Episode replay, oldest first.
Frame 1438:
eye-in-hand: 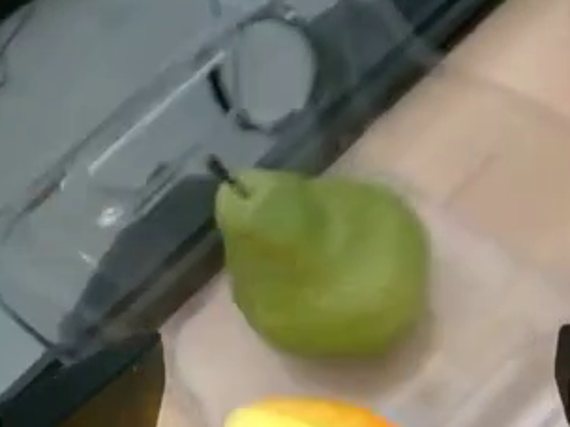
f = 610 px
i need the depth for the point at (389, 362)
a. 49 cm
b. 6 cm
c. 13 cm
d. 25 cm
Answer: d
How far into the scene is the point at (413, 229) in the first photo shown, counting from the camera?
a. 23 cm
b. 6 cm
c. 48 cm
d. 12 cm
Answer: a
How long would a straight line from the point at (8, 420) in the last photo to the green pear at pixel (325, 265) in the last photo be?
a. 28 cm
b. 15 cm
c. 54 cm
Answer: b
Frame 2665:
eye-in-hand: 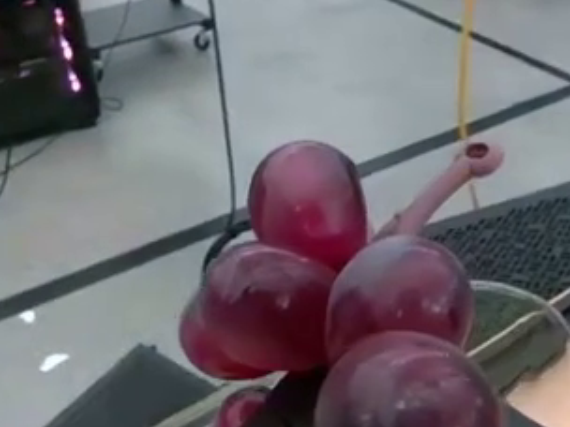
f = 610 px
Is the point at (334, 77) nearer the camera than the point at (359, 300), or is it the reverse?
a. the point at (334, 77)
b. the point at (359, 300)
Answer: b
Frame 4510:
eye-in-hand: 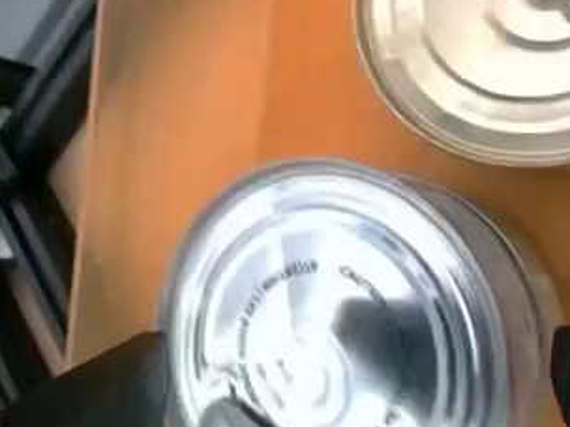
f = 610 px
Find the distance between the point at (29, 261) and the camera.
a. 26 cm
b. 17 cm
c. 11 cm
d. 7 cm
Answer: a
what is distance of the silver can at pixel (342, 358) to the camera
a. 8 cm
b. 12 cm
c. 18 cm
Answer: b
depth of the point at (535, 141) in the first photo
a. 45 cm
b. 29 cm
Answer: b
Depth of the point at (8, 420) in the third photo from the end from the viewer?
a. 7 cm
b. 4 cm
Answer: a
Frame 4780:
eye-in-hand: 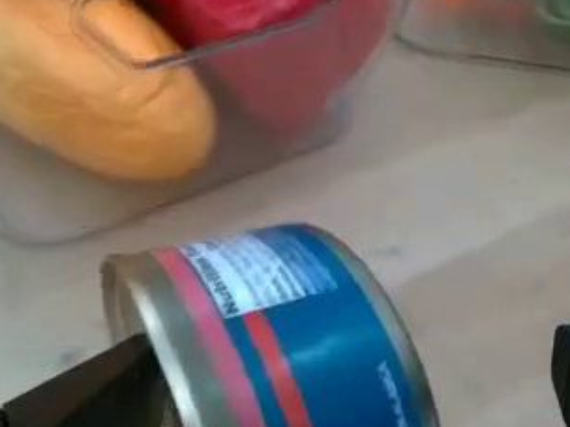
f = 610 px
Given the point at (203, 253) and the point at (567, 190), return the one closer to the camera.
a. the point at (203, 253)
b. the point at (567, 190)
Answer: a
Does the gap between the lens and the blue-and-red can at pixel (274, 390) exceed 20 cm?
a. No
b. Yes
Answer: a
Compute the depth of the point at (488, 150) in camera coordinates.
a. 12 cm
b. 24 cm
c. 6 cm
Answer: b
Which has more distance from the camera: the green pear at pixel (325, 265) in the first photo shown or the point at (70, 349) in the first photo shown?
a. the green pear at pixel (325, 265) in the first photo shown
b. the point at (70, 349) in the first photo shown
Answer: b
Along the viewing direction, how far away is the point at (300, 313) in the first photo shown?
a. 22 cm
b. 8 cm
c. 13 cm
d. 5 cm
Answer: a
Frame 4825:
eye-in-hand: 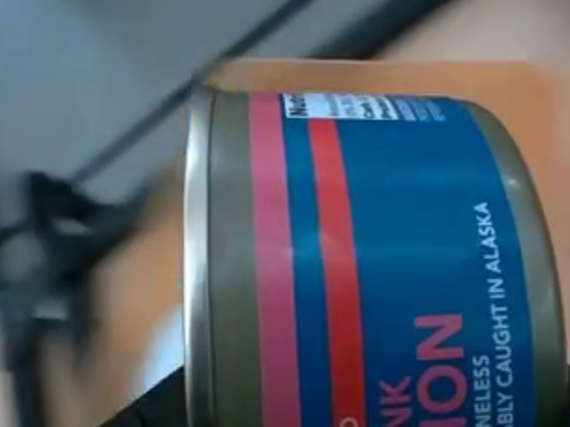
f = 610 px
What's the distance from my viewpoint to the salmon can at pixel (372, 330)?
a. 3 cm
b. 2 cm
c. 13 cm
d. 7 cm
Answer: d
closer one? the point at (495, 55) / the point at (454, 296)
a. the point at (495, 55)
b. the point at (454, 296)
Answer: b
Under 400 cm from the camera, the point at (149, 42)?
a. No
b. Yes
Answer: b
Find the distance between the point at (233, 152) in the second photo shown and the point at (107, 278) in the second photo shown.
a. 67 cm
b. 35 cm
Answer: a
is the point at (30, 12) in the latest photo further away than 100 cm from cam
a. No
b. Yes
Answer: b
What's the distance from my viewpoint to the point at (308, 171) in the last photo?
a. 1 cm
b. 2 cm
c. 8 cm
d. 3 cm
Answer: c
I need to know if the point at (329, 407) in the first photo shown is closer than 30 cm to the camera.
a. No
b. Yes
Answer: b
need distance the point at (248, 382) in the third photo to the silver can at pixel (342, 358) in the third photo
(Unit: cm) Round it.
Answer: 2 cm.
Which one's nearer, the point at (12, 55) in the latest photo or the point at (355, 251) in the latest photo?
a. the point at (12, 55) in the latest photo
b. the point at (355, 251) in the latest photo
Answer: b
